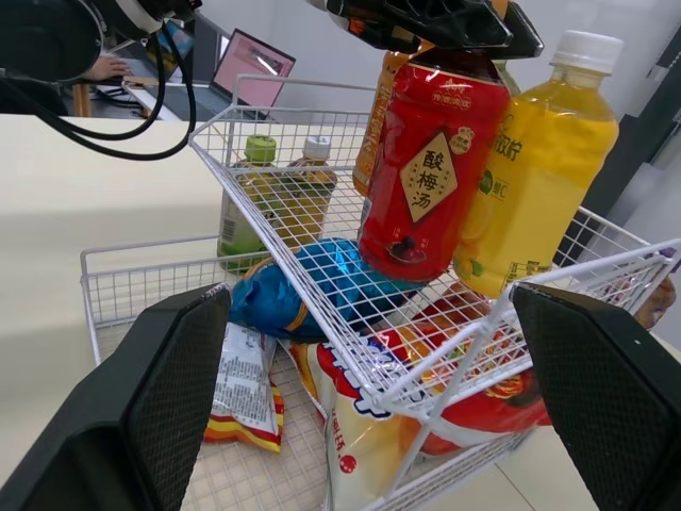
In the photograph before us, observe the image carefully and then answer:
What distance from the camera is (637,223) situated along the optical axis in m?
0.736

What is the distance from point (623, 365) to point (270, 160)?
1.240ft

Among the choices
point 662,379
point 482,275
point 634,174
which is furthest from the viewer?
point 634,174

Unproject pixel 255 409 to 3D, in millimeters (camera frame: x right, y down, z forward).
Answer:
(-60, 105, 286)

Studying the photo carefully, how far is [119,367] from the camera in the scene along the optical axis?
6.3cm

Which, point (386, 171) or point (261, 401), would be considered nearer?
point (386, 171)

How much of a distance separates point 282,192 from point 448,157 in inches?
9.36

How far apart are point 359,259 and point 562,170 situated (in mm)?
178

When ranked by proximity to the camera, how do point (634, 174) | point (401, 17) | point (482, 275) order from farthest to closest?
point (634, 174) > point (482, 275) > point (401, 17)

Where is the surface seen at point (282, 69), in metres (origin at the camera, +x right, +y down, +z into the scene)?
(-0.181, -0.562, 1.239)

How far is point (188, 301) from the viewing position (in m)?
0.081

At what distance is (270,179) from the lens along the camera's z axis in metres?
0.386

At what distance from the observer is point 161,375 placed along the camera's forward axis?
0.064 metres

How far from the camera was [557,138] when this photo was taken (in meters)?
0.206

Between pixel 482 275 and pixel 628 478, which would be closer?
pixel 628 478

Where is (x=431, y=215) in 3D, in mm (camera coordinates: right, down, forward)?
(47, -22, 219)

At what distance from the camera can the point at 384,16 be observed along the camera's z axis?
0.209 metres

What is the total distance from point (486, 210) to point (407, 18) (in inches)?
4.39

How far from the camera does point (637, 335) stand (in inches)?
2.73

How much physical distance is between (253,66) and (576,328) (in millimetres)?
1406

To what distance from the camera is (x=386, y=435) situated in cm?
25.1

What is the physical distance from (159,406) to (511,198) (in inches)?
8.38

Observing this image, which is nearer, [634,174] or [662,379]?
[662,379]
